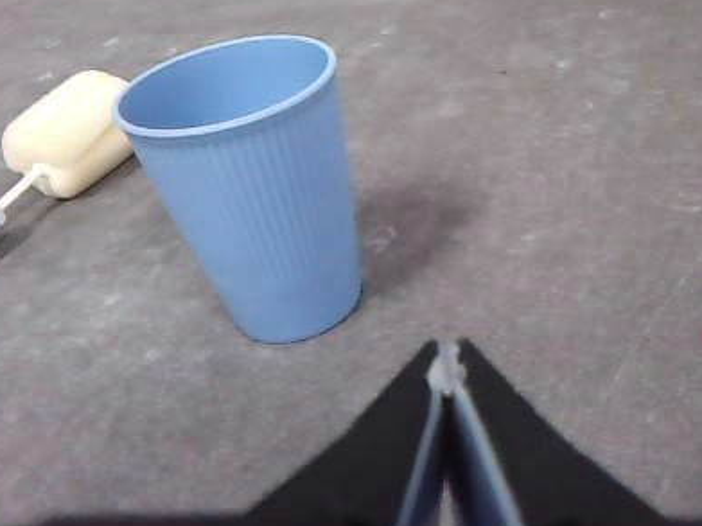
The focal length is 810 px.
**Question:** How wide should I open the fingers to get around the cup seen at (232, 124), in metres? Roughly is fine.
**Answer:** approx. 0.07 metres

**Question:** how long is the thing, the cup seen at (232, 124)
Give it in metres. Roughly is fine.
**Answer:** approx. 0.12 metres

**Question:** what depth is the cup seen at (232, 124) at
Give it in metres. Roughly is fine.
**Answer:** approx. 0.25 metres

